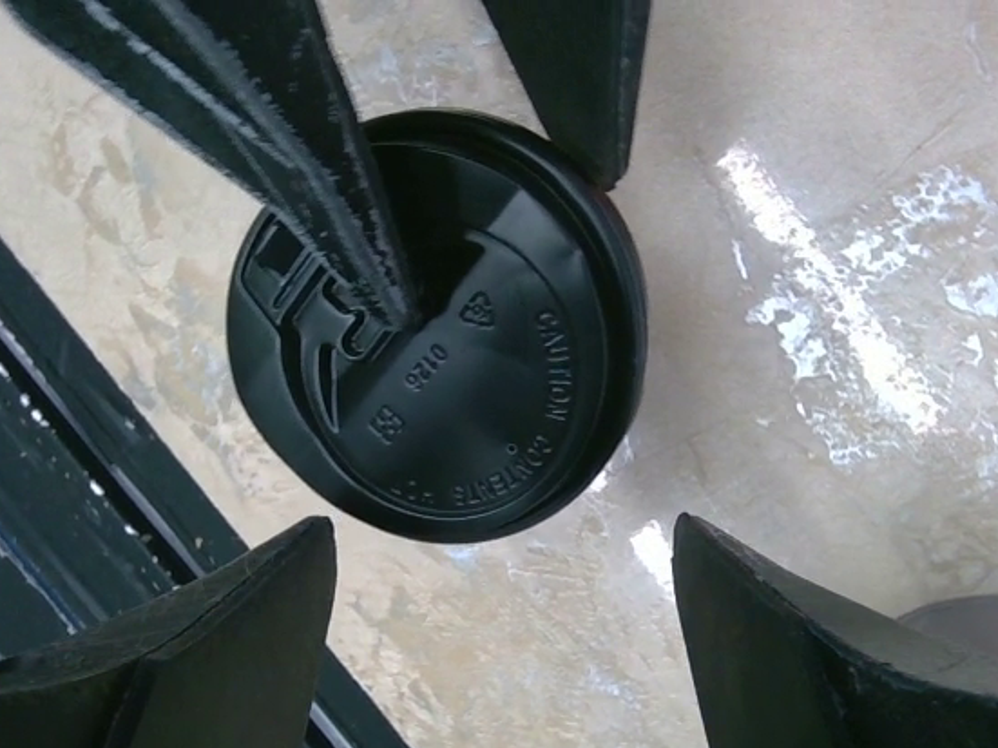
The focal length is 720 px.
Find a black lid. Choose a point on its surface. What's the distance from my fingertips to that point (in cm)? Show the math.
Where the fingertips would meet: pixel (501, 531), depth ≈ 14.9 cm
Black lid: pixel (451, 430), depth ≈ 14.1 cm
Forward = object depth − fingertip depth = 14.1 − 14.9 = -0.8 cm
Right of the fingertips ≈ -1.0 cm
Down from the fingertips ≈ -2.1 cm
Total distance = √(forward² + right² + down²) = √((-0.8)² + (-1.0)² + (-2.1)²) = 2.5 cm
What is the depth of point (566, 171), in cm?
12.8
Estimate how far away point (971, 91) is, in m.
0.206
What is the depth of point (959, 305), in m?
0.220
